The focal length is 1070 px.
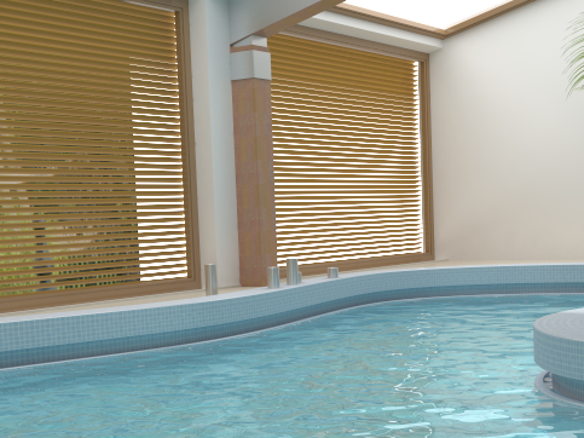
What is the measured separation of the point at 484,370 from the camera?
6.61 metres

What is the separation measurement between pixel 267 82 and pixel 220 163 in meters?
1.02

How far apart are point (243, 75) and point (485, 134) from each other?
5025mm

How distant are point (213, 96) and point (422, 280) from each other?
314 cm

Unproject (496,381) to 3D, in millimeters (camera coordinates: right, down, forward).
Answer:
(1193, 948, 6174)

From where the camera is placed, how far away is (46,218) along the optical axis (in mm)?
10043

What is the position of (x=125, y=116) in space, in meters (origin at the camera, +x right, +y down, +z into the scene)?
(-1.67, -1.01, 10.92)

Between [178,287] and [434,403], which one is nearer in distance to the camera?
[434,403]

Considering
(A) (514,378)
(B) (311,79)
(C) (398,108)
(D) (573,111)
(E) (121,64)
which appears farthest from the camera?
(C) (398,108)

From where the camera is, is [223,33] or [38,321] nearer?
[38,321]

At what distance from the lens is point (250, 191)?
11.5m

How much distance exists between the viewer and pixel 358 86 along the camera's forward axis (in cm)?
1458

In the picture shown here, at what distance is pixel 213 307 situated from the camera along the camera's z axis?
8798 millimetres

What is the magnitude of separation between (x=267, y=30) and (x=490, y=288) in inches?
153

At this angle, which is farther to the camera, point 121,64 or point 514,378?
point 121,64

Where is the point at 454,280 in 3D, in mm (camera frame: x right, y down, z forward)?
(1866, 703, 12277)

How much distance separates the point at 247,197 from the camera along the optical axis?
1149 cm

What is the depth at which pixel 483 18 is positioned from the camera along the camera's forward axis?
49.6 ft

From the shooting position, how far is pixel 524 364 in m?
6.80

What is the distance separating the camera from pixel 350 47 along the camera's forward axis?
14.1 m

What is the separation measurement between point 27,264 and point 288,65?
4787 millimetres

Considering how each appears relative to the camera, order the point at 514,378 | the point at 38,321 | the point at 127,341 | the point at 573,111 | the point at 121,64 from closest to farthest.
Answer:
the point at 514,378 → the point at 38,321 → the point at 127,341 → the point at 121,64 → the point at 573,111

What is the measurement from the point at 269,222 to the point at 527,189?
4914 millimetres
